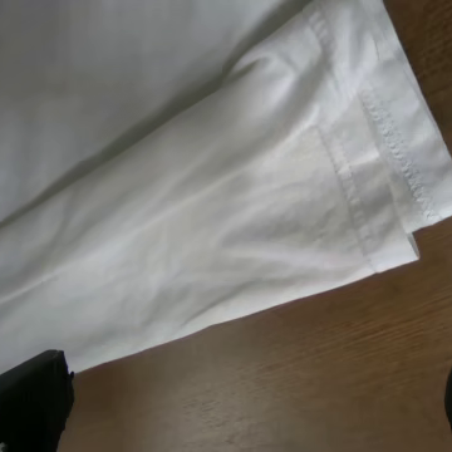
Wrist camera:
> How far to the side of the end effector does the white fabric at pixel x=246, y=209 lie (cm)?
0.7 cm left.
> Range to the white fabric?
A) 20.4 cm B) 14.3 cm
A
